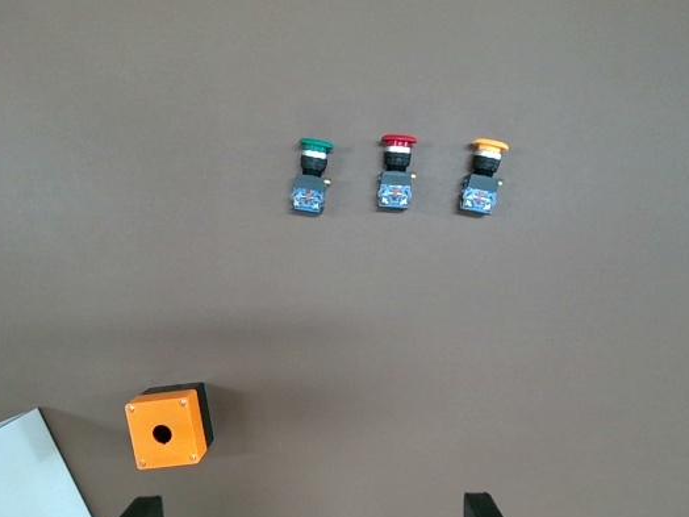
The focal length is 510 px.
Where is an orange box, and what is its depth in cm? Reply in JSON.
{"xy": [170, 428], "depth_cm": 56.0}
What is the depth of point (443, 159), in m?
0.57
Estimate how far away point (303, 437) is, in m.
0.63
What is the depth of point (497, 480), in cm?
63.5
